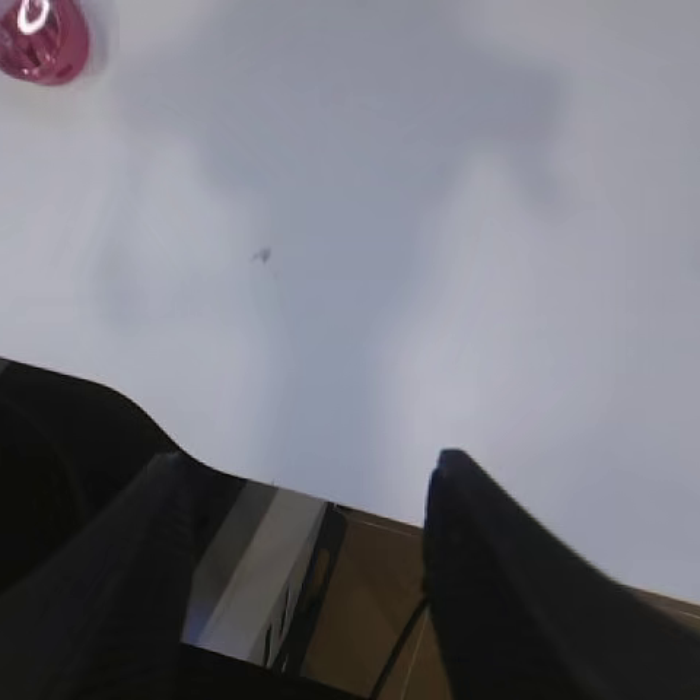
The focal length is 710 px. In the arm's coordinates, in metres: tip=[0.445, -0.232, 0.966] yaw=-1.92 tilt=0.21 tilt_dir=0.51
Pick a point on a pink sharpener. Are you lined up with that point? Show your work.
Pink sharpener: pixel (34, 35)
Where the gripper would land: (364, 264)
Gap right in the image ≈ -0.125 m
Gap up in the image ≈ 0.084 m
Image right, in the arm's axes = (cos(yaw), sin(yaw)) = (cos(-1.92), sin(-1.92)) = (-0.342, -0.940)
Image up, in the arm's axes = (-sin(yaw), cos(yaw)) = (0.940, -0.342)
Move = gap right × image right + gap up × image up = -0.125 × (-0.342, -0.940) + 0.084 × (0.940, -0.342) = (0.122, 0.089) m
New position = tip + move = (0.445, -0.232) + (0.122, 0.089) = (0.567, -0.143) m
Distance to move = √(0.122² + 0.089²) = 0.151 m
Lined up (within 0.02 m)? 0.151 ≥ 0.02, so no
